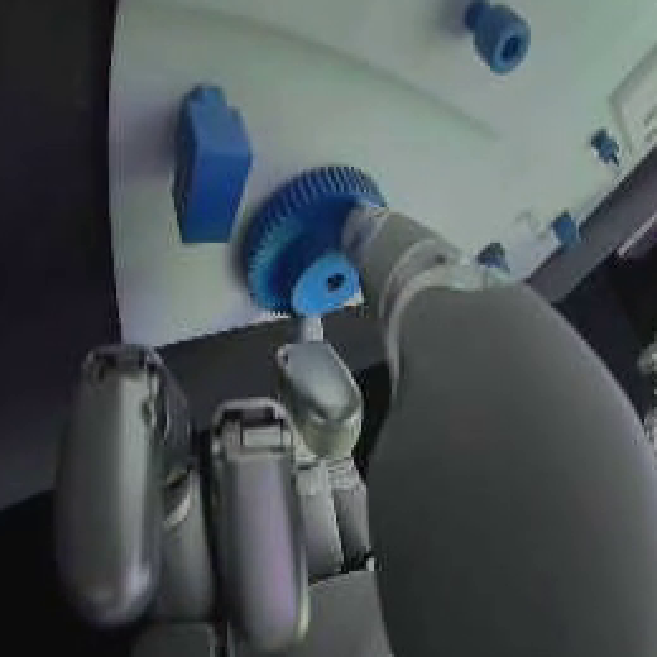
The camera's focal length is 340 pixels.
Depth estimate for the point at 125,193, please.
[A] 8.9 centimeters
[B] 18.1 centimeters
[A] 8.9 centimeters
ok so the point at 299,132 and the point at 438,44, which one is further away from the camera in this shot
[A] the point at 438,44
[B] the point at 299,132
[B] the point at 299,132
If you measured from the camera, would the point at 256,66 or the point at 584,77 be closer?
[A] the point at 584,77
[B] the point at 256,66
[B] the point at 256,66
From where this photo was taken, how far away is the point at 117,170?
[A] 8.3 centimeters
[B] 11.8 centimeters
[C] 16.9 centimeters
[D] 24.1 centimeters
[A] 8.3 centimeters
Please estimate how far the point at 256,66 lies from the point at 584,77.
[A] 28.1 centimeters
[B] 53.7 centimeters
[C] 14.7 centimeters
[C] 14.7 centimeters
